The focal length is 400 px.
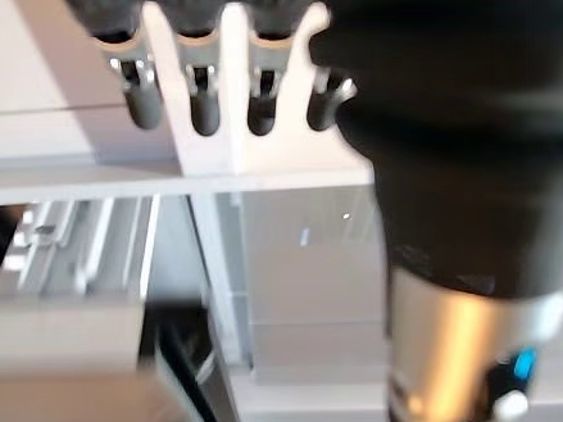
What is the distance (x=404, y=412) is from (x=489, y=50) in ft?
0.258

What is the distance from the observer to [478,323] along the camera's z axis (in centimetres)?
7.2

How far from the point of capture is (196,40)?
0.414 feet

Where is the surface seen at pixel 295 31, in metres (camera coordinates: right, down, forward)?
(0.004, -0.055, 0.130)

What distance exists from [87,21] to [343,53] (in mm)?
69

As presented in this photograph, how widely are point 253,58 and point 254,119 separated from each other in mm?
44

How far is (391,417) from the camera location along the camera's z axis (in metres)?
0.101

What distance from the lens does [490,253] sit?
0.064 meters

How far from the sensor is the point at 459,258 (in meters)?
0.067

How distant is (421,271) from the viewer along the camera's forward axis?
72 mm

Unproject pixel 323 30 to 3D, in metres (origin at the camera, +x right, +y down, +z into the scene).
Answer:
(0.006, -0.028, 0.067)

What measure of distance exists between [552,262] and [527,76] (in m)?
0.029

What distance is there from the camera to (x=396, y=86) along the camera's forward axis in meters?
0.060

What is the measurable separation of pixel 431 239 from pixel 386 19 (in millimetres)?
33

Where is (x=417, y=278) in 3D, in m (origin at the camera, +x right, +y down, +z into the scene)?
(0.024, 0.012, 0.074)

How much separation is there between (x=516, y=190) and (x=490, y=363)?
1.46 inches

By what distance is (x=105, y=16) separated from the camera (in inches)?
3.76

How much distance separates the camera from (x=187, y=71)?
15.5cm
